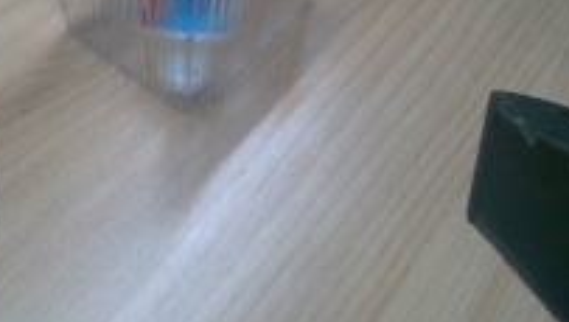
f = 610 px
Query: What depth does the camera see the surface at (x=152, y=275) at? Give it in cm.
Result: Approx. 22.5 centimetres
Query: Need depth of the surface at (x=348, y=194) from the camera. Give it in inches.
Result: Approx. 10.1 inches
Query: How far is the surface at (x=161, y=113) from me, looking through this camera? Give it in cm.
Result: Approx. 26.2 centimetres
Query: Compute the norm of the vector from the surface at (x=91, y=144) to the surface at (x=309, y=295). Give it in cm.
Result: Approx. 10.8 centimetres
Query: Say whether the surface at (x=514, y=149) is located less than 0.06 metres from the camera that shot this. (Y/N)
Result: N
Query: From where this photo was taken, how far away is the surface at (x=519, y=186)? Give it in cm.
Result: Approx. 9.5 centimetres
